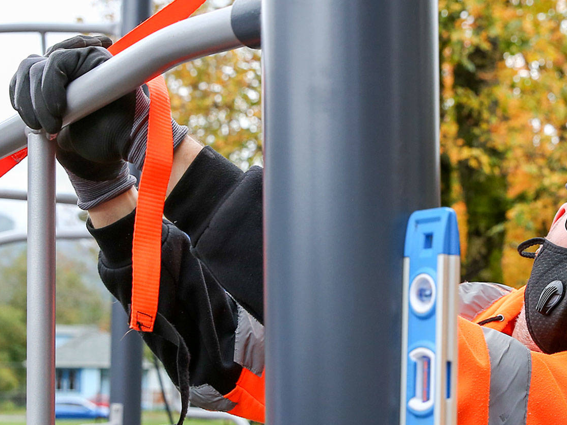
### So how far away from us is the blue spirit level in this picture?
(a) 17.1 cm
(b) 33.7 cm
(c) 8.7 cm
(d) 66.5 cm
d

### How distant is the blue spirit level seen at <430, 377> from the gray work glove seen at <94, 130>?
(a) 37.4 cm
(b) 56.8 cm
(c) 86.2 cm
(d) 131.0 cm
a

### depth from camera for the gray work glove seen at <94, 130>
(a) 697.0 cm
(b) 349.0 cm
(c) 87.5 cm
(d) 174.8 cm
c

